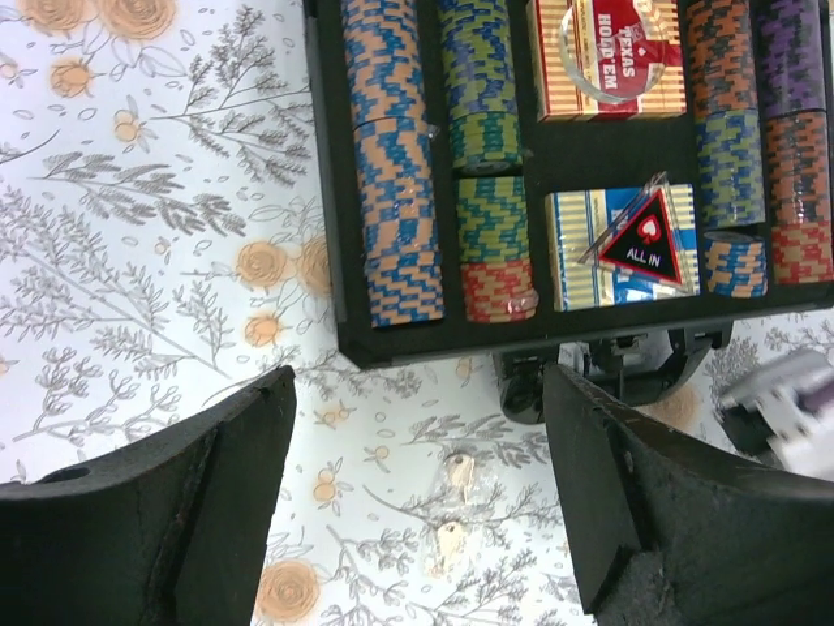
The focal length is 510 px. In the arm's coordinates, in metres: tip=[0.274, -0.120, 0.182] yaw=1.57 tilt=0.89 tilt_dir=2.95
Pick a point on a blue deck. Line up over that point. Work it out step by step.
Blue deck: at (587, 261)
Going straight down, the gripper lands at: (367, 352)
Gap right in the picture ≈ 0.120 m
Gap up in the picture ≈ 0.049 m
Picture right, in the arm's axes = (cos(yaw), sin(yaw)) = (cos(1.57), sin(1.57)) = (0.001, 1.000)
Picture up, in the arm's axes = (-sin(yaw), cos(yaw)) = (-1.000, 0.001)
Move = gap right × picture right + gap up × picture up = 0.120 × (0.001, 1.000) + 0.049 × (-1.000, 0.001) = (-0.049, 0.120) m
Goal = tip + move = (0.274, -0.120) + (-0.049, 0.120) = (0.225, 0.000) m
Length of the move = √((-0.049)² + 0.120²) = 0.130 m
Lined up to begin with (within 0.02 m)? 0.130 ≥ 0.02, so no
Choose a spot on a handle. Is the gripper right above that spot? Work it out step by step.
Handle: at (613, 372)
Going straight down, the gripper lands at: (367, 352)
Gap right in the picture ≈ 0.154 m
Gap up in the picture ≈ -0.016 m
Picture right, in the arm's axes = (cos(yaw), sin(yaw)) = (cos(1.57), sin(1.57)) = (0.001, 1.000)
Picture up, in the arm's axes = (-sin(yaw), cos(yaw)) = (-1.000, 0.001)
Move = gap right × picture right + gap up × picture up = 0.154 × (0.001, 1.000) + (-0.016) × (-1.000, 0.001) = (0.016, 0.154) m
Goal = tip + move = (0.274, -0.120) + (0.016, 0.154) = (0.290, 0.034) m
Length of the move = √(0.016² + 0.154²) = 0.155 m
Lined up (within 0.02 m)? 0.155 ≥ 0.02, so no
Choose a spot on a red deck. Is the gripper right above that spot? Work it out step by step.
Red deck: at (611, 72)
Going straight down, the gripper lands at: (367, 352)
Gap right in the picture ≈ 0.134 m
Gap up in the picture ≈ 0.154 m
Picture right, in the arm's axes = (cos(yaw), sin(yaw)) = (cos(1.57), sin(1.57)) = (0.001, 1.000)
Picture up, in the arm's axes = (-sin(yaw), cos(yaw)) = (-1.000, 0.001)
Move = gap right × picture right + gap up × picture up = 0.134 × (0.001, 1.000) + 0.154 × (-1.000, 0.001) = (-0.154, 0.134) m
Goal = tip + move = (0.274, -0.120) + (-0.154, 0.134) = (0.120, 0.014) m
Length of the move = √((-0.154)² + 0.134²) = 0.204 m
Lined up (within 0.02 m)? 0.204 ≥ 0.02, so no
